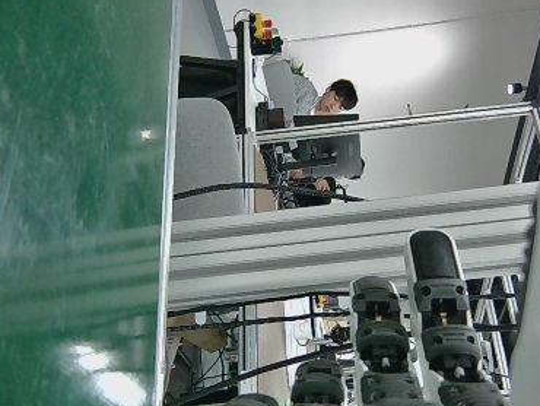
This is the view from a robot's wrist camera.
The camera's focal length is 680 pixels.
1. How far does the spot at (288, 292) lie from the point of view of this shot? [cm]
about 49.9cm
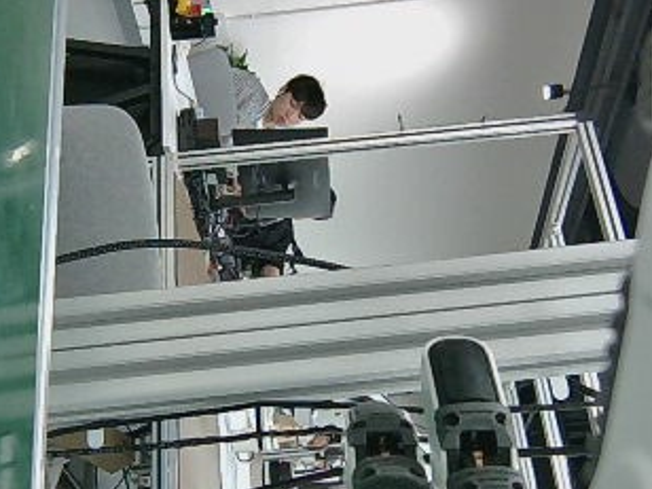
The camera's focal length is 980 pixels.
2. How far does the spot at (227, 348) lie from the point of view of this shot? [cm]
about 49.8cm
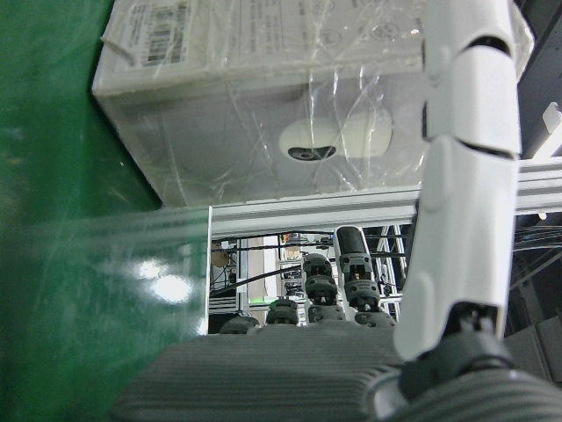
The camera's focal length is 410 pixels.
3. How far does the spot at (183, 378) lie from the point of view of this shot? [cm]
about 8.3cm
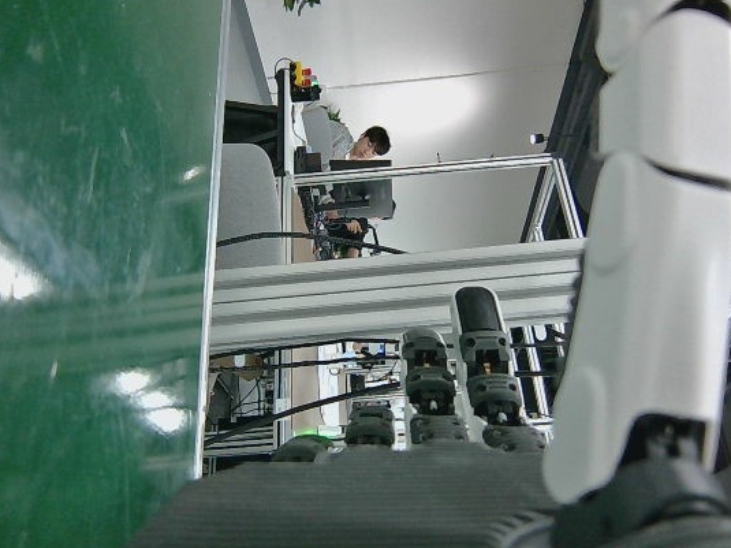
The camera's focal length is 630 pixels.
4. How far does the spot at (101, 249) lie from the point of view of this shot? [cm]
about 21.9cm
